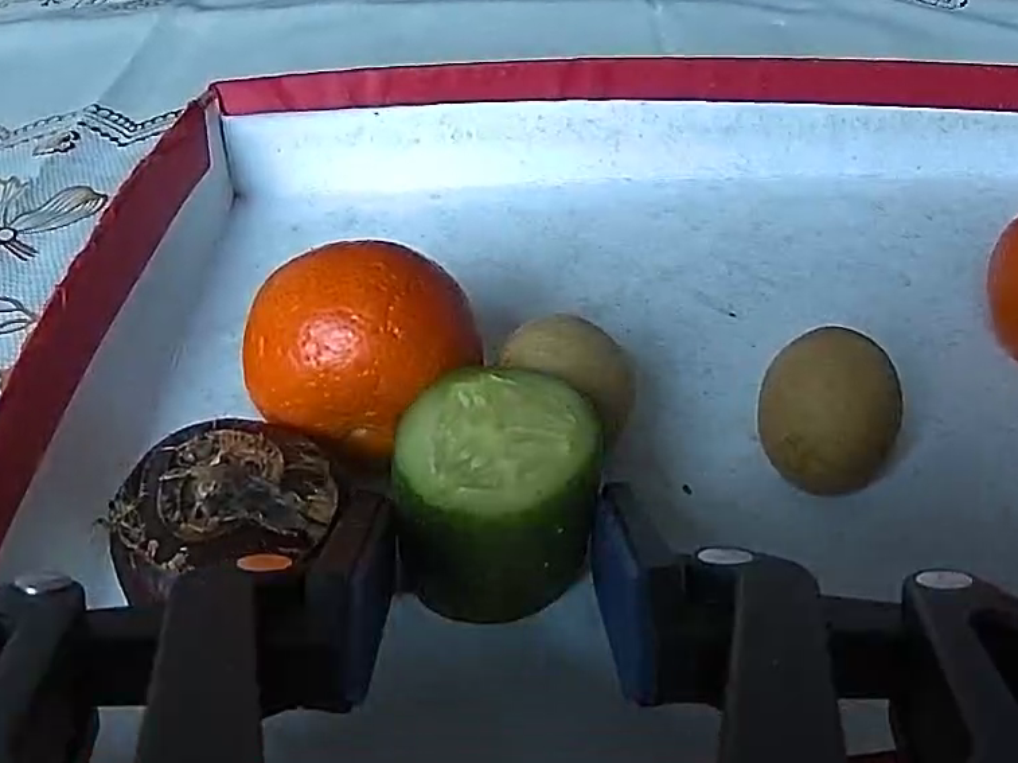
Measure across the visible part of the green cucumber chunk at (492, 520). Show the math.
Real size ~ 4.1 cm
Edges: (485, 622), (503, 369)
Size in pixels = sqrt((503 - 485)**2 + (622 - 369)**2) = 254 px
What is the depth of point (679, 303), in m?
0.230
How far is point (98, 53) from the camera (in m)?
0.385
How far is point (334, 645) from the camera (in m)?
0.101
